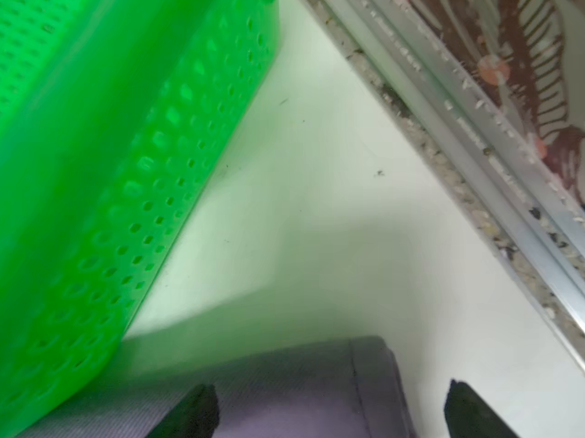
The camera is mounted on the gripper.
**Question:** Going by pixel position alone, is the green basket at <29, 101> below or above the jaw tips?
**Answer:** above

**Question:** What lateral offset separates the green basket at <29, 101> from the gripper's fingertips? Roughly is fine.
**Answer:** 4 centimetres left

